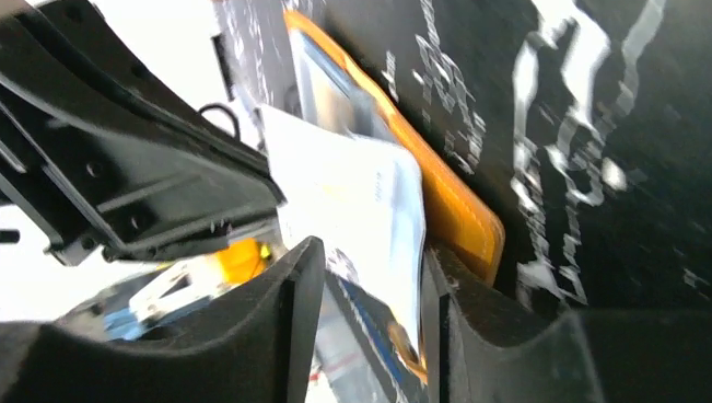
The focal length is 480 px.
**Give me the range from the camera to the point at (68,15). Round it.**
20 centimeters

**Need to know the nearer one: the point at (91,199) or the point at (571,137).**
the point at (571,137)

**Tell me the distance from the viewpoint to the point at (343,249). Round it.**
18 centimeters

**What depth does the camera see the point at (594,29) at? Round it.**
7 centimeters

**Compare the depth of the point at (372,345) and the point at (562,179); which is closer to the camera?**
the point at (562,179)

